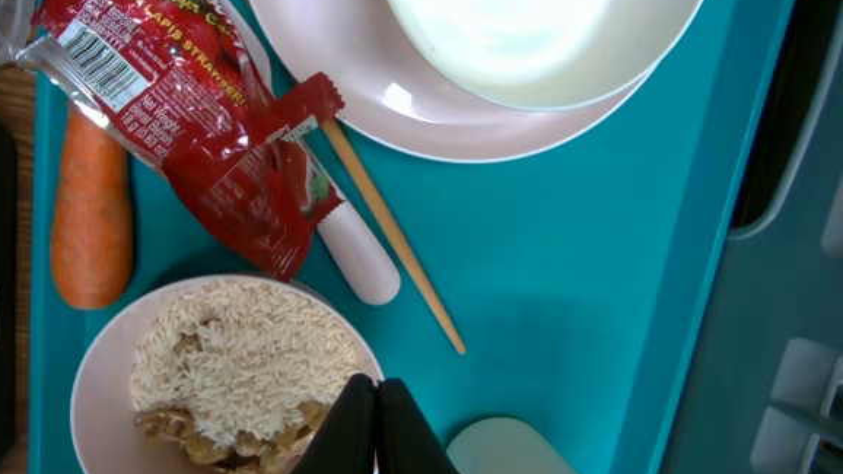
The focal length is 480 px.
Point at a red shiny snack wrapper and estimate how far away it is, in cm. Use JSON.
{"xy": [148, 60], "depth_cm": 17.2}
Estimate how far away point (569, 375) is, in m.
0.241
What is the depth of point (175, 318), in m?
0.206
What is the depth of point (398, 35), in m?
0.196
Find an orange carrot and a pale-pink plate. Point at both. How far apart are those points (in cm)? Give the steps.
Orange carrot: at (92, 222), depth ≈ 18.3 cm
Pale-pink plate: at (328, 24), depth ≈ 19.1 cm
Offset across the image ≈ 12.1 cm
Depth offset = 19.1 - 18.3 = 0.8 cm
Distance = √(offset across the image² + depth offset²) = √(12.1² + 0.8²) = 12.1 cm
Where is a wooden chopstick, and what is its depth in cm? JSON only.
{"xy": [336, 134], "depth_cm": 20.3}
